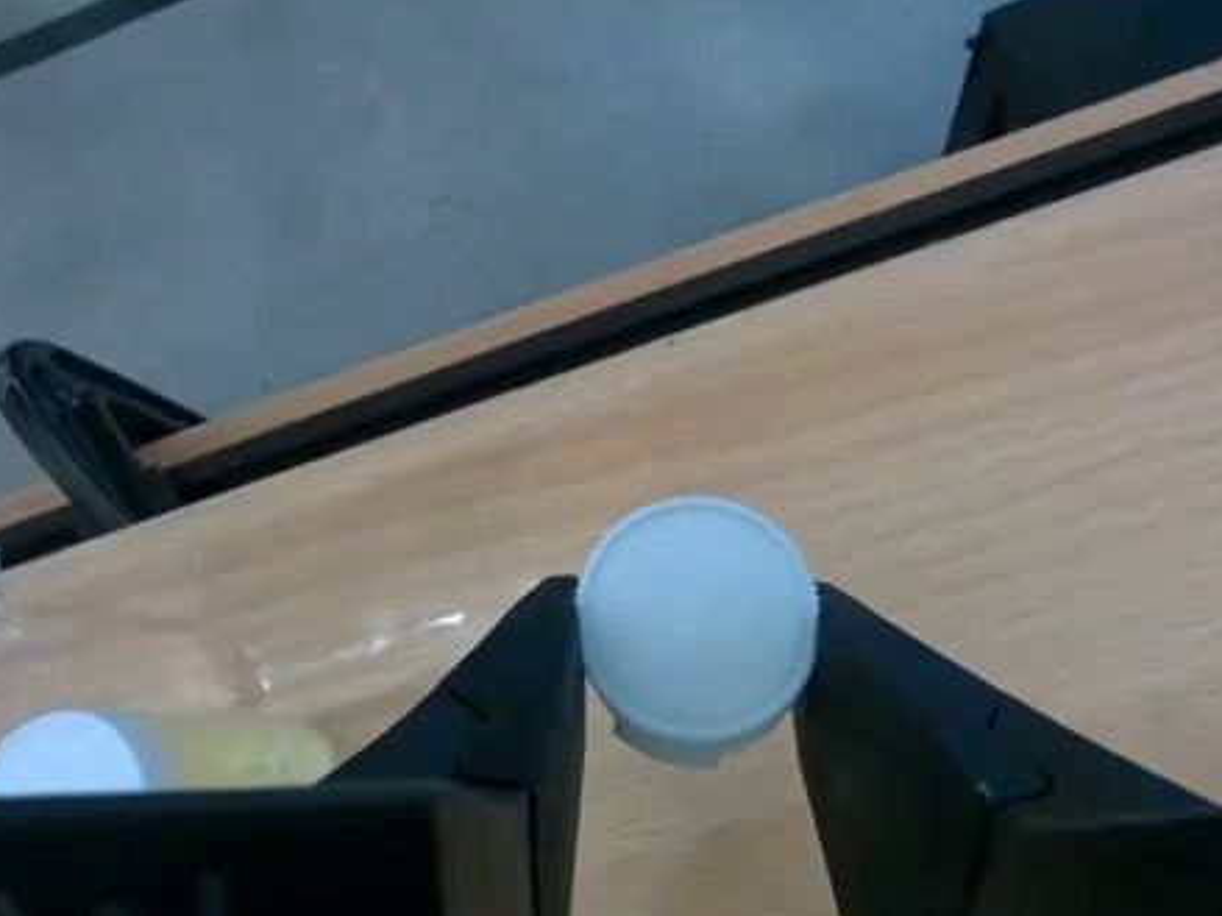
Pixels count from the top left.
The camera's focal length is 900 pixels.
### the depth at the white cap located at (697, 597)? [inches] Leave out the unit.
3.8

### In the real world, how wide is the white cap located at (697, 597)? [inches] Leave out the unit.
1.0

